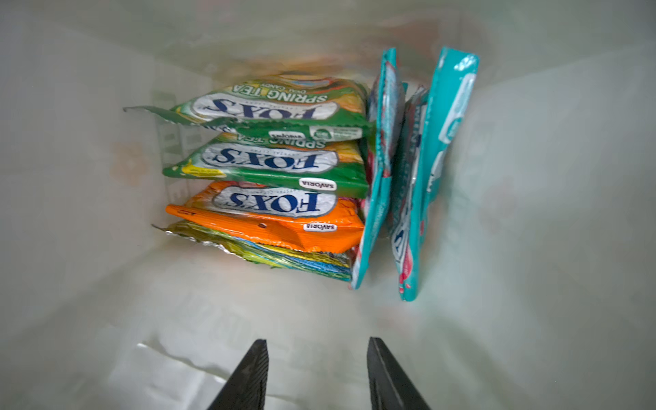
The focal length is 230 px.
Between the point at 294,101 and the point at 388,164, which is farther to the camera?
the point at 294,101

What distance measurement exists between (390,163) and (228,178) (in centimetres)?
10.4

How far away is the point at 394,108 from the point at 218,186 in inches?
5.58

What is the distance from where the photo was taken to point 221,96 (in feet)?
0.51

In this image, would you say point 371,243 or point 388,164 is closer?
point 388,164

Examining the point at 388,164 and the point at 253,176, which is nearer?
the point at 388,164

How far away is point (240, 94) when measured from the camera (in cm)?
15.7

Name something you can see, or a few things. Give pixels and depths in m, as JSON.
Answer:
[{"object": "orange packet", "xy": [270, 221], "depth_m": 0.161}, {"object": "teal packets", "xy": [379, 170], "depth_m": 0.127}]

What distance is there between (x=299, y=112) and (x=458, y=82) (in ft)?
0.28

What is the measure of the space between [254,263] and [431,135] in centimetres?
13.8

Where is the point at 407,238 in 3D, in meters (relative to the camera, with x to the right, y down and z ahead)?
(0.058, 0.011, 0.145)

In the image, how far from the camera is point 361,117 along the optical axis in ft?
0.47

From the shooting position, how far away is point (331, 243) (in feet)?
0.50

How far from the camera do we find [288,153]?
6.13 inches

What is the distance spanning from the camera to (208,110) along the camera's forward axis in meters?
0.15

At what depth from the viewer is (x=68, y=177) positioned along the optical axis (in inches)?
4.61

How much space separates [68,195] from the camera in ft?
0.39

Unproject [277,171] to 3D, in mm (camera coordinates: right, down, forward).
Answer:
(-25, -30, 150)
